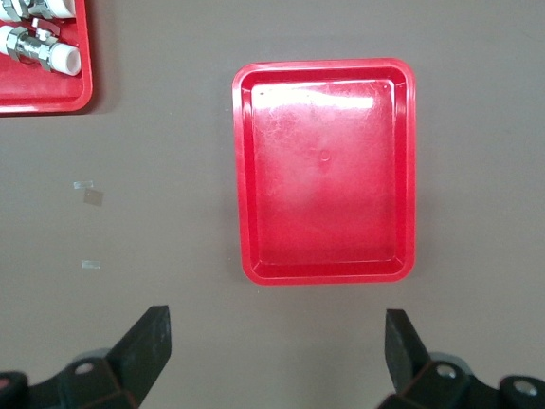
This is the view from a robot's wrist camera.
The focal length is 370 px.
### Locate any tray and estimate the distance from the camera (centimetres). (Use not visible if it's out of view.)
327,171, 56.7 centimetres

